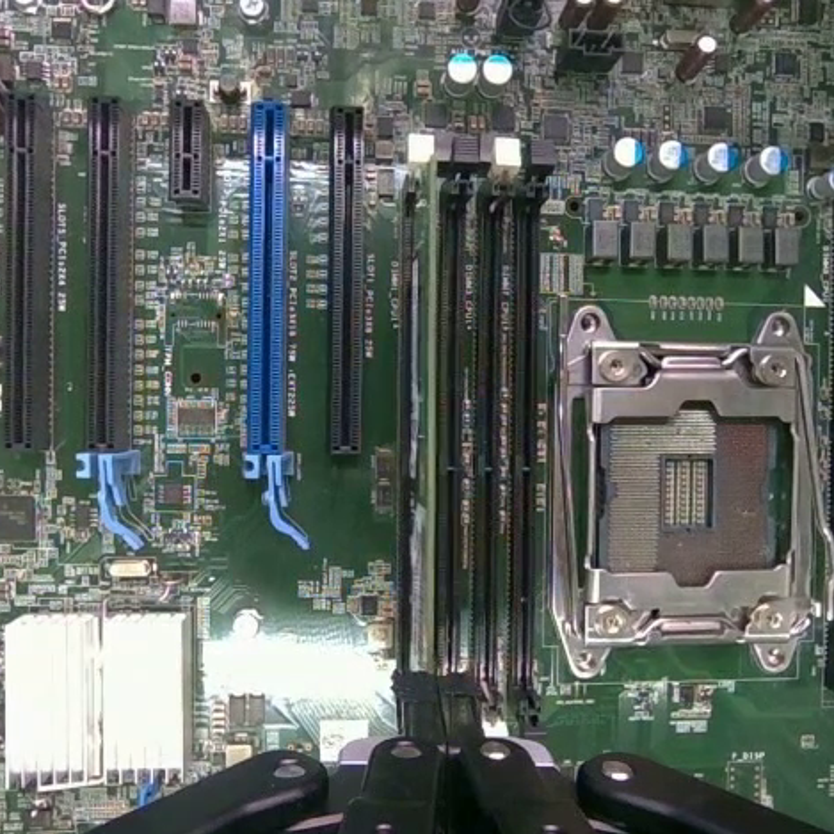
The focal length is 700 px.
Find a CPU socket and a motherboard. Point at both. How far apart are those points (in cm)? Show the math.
CPU socket: at (685, 481), depth: about 19.6 cm
Motherboard: at (310, 354), depth: about 19.0 cm
Offset in the image plane: about 11.0 cm
Depth offset = 19.6 - 19.0 = 0.6 cm
Total distance = sqrt(offset in the image plane^2 + depth offset^2) = sqrt(11.0^2 + 0.6^2) = 11.0 cm
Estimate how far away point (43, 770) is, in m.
0.177
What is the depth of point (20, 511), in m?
0.184
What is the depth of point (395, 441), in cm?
19.2
